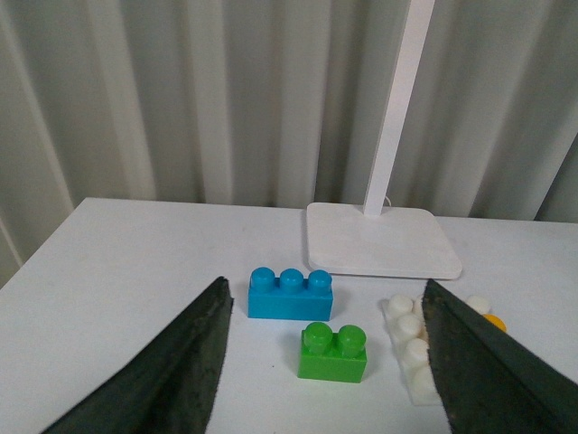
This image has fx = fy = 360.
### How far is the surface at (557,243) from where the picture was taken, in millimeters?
About 623 mm from the camera.

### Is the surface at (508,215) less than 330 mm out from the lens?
no

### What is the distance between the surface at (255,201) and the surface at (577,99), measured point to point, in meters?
Estimated: 0.570 m.

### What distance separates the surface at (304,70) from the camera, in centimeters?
57.1 cm from the camera.

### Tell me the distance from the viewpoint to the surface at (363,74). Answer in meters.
That's 0.595 m.

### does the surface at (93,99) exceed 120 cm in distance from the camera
no

